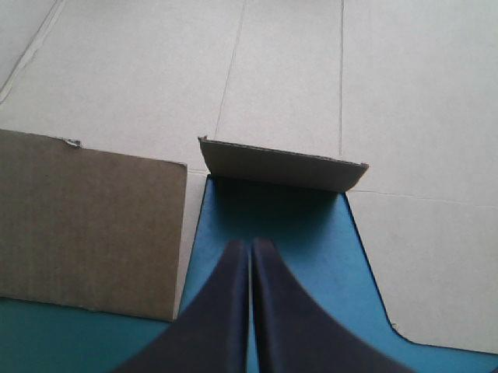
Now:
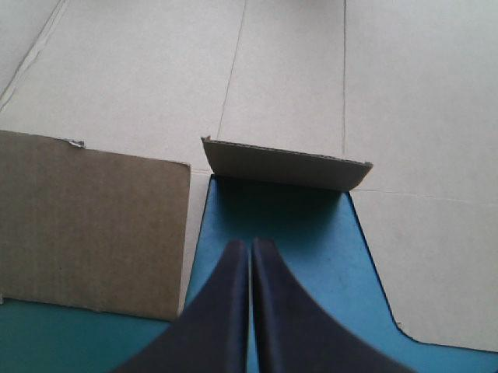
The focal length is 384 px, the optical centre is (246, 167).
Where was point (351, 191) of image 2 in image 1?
[347, 192]
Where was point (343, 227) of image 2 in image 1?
[339, 228]
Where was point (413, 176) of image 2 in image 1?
[409, 178]
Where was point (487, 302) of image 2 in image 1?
[482, 303]
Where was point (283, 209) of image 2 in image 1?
[279, 209]
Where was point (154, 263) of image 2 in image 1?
[150, 263]
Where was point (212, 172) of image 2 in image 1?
[209, 172]
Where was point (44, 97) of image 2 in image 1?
[41, 96]
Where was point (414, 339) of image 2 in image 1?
[409, 339]
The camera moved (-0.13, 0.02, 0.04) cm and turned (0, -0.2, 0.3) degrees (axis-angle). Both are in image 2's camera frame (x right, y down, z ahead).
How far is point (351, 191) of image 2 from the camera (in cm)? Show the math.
Match in image 1: (347, 192)
Lens distortion: small
Corrected for the turn = (347, 192) rotated by (0, 0.2, -0.3) degrees = (349, 191)
Parallax in x = 349 - 351 = -2 px, too small to triangulate
Estimated depth ~ 28.3 cm
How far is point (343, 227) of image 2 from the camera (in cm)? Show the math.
Match in image 1: (339, 228)
Lens distortion: small
Corrected for the turn = (339, 228) rotated by (0, 0.2, -0.3) degrees = (341, 228)
Parallax in x = 341 - 343 = -2 px, too small to triangulate
Estimated depth ~ 26.9 cm
